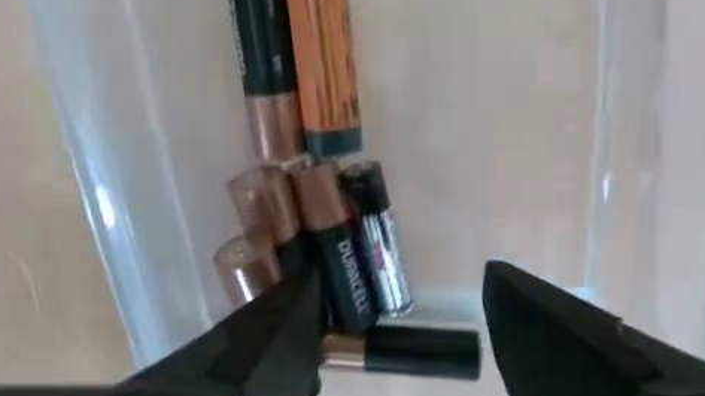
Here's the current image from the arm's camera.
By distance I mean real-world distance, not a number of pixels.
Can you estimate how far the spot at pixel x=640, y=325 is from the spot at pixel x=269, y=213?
17.2 cm
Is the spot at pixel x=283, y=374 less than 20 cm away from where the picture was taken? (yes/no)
yes
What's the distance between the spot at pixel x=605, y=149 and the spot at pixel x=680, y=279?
7.3 cm
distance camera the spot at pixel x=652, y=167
19.8 cm
